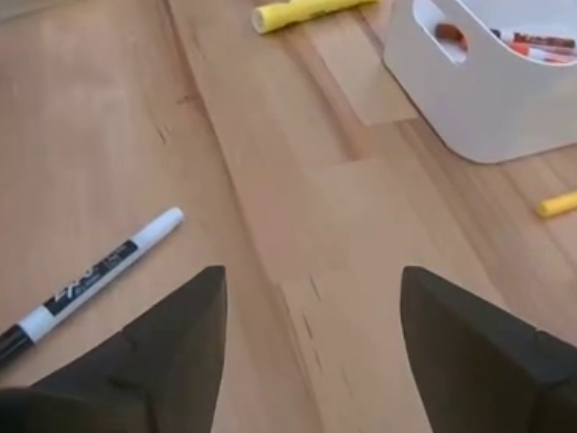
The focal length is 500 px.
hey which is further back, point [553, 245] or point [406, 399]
point [553, 245]
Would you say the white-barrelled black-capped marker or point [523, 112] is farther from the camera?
point [523, 112]
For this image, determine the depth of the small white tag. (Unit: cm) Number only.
No small white tag in view.
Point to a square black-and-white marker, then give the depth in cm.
Not in view.
